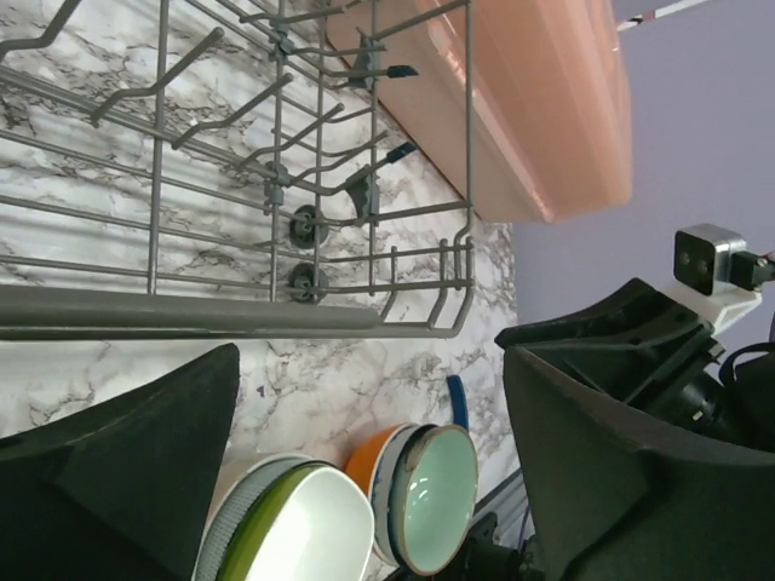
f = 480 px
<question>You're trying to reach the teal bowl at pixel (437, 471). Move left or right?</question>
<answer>right</answer>
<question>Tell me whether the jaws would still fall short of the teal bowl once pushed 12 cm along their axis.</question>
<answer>no</answer>
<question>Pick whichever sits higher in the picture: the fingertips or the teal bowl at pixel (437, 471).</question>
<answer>the fingertips</answer>
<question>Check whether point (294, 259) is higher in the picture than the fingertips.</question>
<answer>yes</answer>
